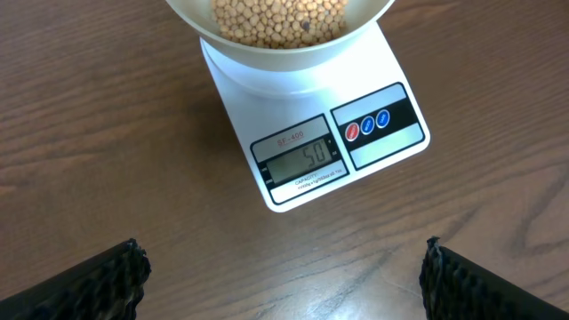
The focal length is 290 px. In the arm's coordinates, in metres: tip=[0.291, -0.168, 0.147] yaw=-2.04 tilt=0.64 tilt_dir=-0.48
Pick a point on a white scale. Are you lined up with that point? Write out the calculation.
White scale: pixel (329, 124)
Going straight down, the gripper lands at: (282, 233)
Error right in the picture ≈ 0.038 m
Error up in the picture ≈ 0.091 m
Picture right, in the arm's axes = (cos(yaw), sin(yaw)) = (cos(-2.04), sin(-2.04)) = (-0.452, -0.892)
Picture up, in the arm's axes = (-sin(yaw), cos(yaw)) = (0.892, -0.452)
Move = error right × picture right + error up × picture up = 0.038 × (-0.452, -0.892) + 0.091 × (0.892, -0.452) = (0.064, -0.075) m
Goal = tip + move = (0.291, -0.168) + (0.064, -0.075) = (0.355, -0.243) m
Distance to move = √(0.064² + (-0.075)²) = 0.099 m
Lined up (within 0.02 m)? 0.099 ≥ 0.02, so no
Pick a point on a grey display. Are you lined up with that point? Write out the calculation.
Grey display: pixel (311, 156)
Going straight down, the gripper lands at: (282, 233)
Error right in the picture ≈ 0.023 m
Error up in the picture ≈ 0.065 m
Picture right, in the arm's axes = (cos(yaw), sin(yaw)) = (cos(-2.04), sin(-2.04)) = (-0.452, -0.892)
Picture up, in the arm's axes = (-sin(yaw), cos(yaw)) = (0.892, -0.452)
Move = error right × picture right + error up × picture up = 0.023 × (-0.452, -0.892) + 0.065 × (0.892, -0.452) = (0.048, -0.050) m
Goal = tip + move = (0.291, -0.168) + (0.048, -0.050) = (0.339, -0.218) m
Distance to move = √(0.048² + (-0.050)²) = 0.069 m
Lined up (within 0.02 m)? 0.069 ≥ 0.02, so no
